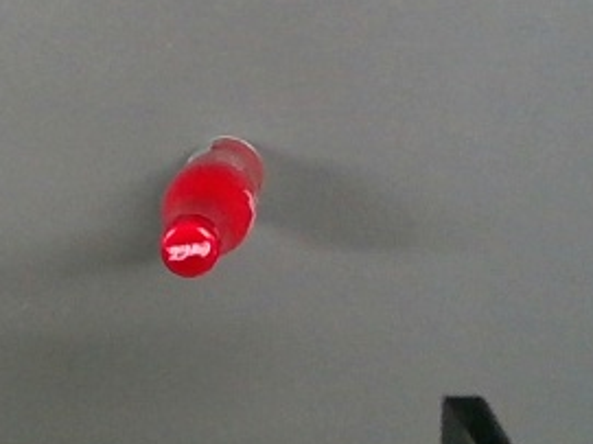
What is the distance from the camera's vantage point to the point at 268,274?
60.2cm

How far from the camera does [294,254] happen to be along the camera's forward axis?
0.599 m

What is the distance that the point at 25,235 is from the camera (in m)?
0.593

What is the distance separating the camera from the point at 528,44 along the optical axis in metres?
0.564

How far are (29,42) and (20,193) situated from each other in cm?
10.7

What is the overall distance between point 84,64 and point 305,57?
15.2 centimetres

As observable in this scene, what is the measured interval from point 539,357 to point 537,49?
8.53 inches

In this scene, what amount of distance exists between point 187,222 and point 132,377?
25.2cm

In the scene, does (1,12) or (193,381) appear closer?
(1,12)

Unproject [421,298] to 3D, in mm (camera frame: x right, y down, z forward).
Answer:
(86, 52, 608)

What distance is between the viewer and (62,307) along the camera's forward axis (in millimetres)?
607

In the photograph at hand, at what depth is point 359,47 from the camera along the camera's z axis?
56.3 centimetres

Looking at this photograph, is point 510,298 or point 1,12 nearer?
point 1,12

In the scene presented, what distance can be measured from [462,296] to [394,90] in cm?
15.2

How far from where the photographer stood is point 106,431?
0.631 m

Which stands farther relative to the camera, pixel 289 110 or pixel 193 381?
pixel 193 381

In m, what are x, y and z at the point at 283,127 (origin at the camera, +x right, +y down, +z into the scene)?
(-0.010, -0.065, 0.576)

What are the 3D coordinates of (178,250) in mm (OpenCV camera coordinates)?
(-56, 13, 400)

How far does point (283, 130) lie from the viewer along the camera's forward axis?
577mm

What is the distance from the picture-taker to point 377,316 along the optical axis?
0.610 metres

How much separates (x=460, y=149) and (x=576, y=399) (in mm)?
199
